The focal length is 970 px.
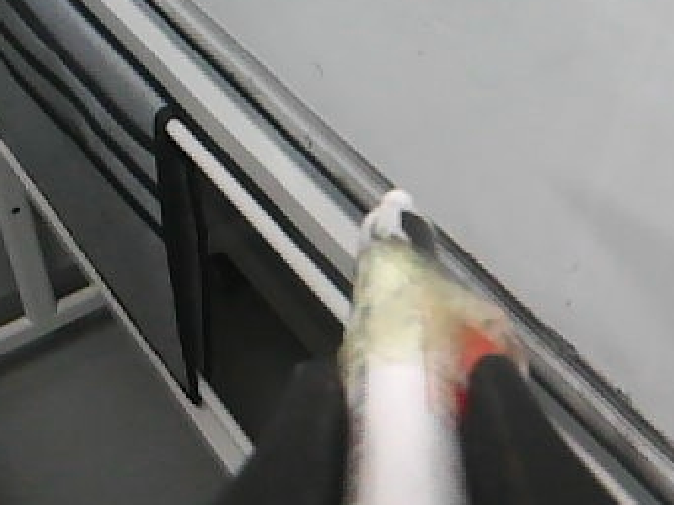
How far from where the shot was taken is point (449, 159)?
339 mm

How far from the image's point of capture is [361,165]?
39.5cm

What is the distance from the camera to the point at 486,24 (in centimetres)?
29.0

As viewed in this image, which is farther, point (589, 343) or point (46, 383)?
point (46, 383)

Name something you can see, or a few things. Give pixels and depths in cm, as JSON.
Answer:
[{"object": "white marker", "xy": [403, 448], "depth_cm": 9.6}]

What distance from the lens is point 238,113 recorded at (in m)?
0.483

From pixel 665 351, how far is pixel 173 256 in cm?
44.2

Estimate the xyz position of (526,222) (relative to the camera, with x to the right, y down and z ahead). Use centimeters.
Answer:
(6.2, -1.0, 31.7)

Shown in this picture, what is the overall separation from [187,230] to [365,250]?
509 millimetres

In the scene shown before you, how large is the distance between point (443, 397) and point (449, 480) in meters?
0.014

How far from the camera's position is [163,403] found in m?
1.355

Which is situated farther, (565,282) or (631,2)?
(565,282)

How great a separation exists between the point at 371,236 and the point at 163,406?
4.047 ft

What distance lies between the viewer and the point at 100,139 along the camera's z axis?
2.270 feet

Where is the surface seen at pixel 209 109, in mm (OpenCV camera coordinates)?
(-66, -74, 501)

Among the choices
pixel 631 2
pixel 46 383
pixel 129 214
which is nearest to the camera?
pixel 631 2

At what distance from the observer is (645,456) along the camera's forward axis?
31.1 cm

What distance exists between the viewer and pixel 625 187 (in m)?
0.269
